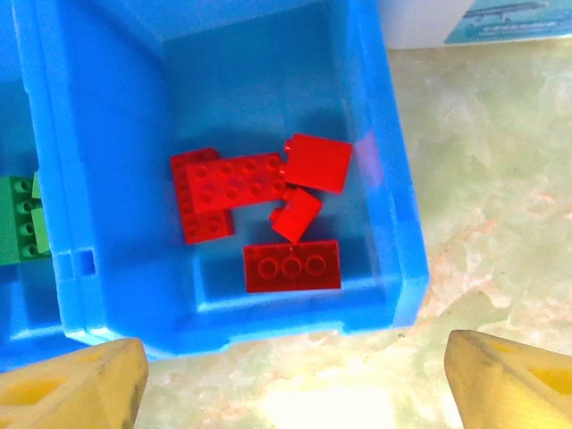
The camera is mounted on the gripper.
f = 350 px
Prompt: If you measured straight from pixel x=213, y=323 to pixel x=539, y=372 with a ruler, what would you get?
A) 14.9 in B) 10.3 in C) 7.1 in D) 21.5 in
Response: C

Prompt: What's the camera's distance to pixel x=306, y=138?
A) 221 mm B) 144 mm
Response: A

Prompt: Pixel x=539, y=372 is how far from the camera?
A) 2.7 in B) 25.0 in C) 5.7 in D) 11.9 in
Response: A

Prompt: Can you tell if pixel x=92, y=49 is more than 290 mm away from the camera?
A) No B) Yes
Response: A

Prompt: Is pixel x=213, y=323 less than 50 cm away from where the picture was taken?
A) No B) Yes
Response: B

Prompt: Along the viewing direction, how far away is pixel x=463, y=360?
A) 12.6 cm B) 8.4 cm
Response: B

